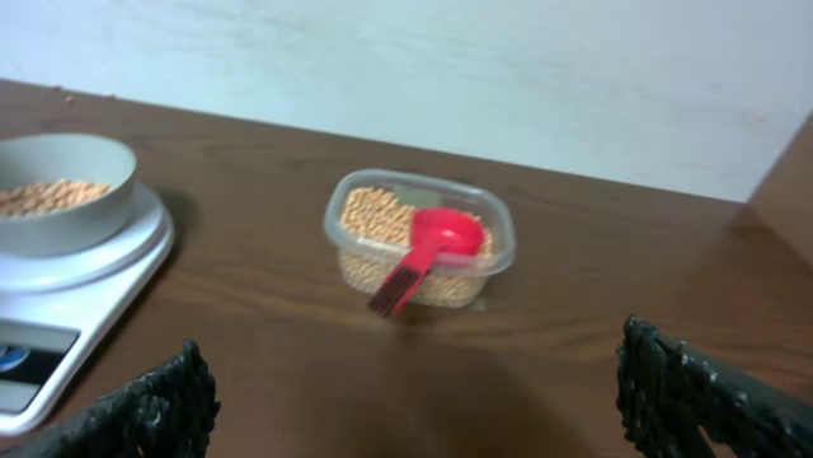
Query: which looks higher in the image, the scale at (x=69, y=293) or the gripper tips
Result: The scale at (x=69, y=293) is higher in the image.
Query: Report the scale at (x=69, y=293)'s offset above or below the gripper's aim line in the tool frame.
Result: You'd move 9.4 centimeters down.
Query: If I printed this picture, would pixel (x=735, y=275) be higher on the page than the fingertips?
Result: Yes.
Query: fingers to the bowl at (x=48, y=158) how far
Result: 39.4 centimeters from the fingertips.
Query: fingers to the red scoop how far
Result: 28.7 centimeters from the fingertips.
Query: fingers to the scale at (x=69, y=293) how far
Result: 31.0 centimeters from the fingertips.
